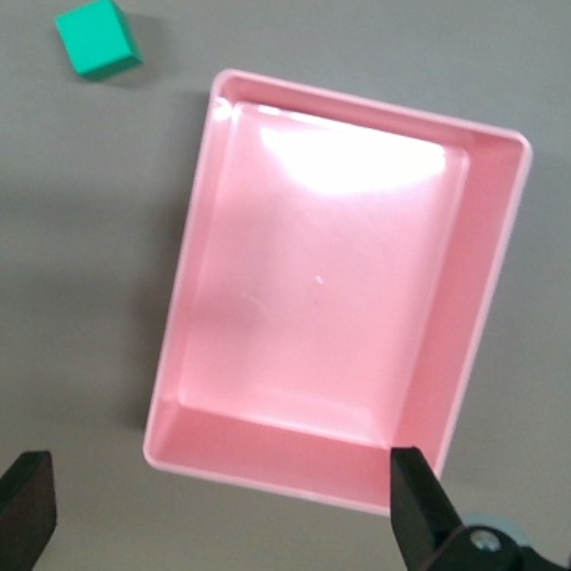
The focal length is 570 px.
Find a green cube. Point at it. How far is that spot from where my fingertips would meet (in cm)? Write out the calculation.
Where the fingertips would meet: pixel (222, 456), depth ≈ 16.4 cm
Green cube: pixel (95, 31), depth ≈ 46.4 cm
Ahead = object depth - fingertip depth = 46.4 - 16.4 = 30.0 cm
Right of the fingertips ≈ -12.4 cm
Down from the fingertips ≈ -23.7 cm
Straight-line distance = sqrt(ahead^2 + right^2 + down^2) = sqrt(30.0^2 + (-12.4)^2 + (-23.7)^2) = 40.2 cm
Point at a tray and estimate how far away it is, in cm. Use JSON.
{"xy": [350, 225], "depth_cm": 53.1}
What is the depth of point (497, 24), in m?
0.500
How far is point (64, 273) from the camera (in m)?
0.543
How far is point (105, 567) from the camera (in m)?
0.594
